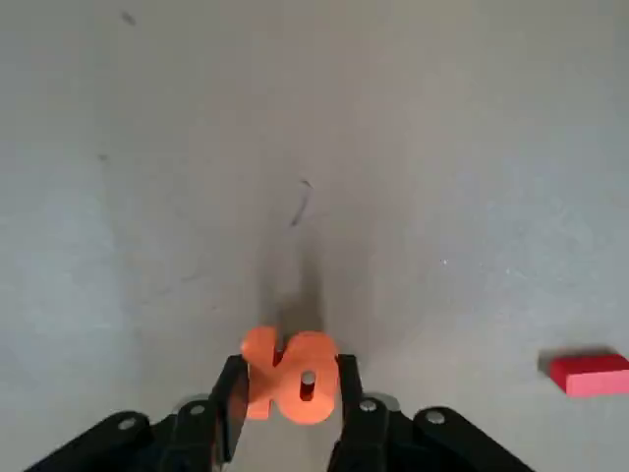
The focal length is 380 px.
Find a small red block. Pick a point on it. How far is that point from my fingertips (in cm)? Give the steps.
Where the fingertips would meet: pixel (294, 371), depth ≈ 15.6 cm
Small red block: pixel (588, 376), depth ≈ 16.3 cm
Forward = object depth − fingertip depth = 16.3 − 15.6 = 0.7 cm
Right of the fingertips ≈ 12.7 cm
Down from the fingertips ≈ 0.5 cm
Total distance = √(forward² + right² + down²) = √(0.7² + 12.7² + 0.5²) = 12.7 cm
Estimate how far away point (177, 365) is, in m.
0.18
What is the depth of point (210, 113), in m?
0.15
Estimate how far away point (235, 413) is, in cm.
12.5
